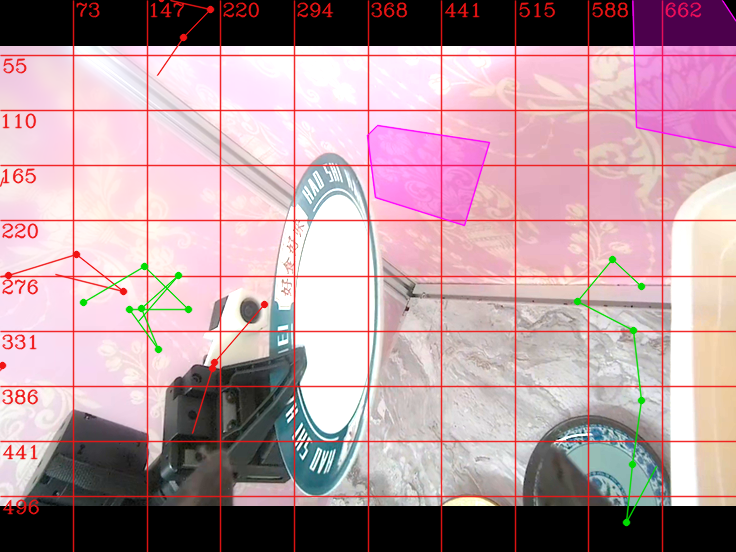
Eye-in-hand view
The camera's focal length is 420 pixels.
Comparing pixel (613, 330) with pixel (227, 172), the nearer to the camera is pixel (613, 330).
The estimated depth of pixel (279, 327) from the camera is 13.0 inches.
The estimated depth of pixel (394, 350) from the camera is 32.5 inches.
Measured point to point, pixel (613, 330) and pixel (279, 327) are 16.1 inches apart.
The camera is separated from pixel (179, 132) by 27.1 inches.
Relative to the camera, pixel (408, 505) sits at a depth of 24.9 inches.
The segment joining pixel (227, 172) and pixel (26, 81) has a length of 11.4 inches.
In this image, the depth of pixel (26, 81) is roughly 23.2 inches.
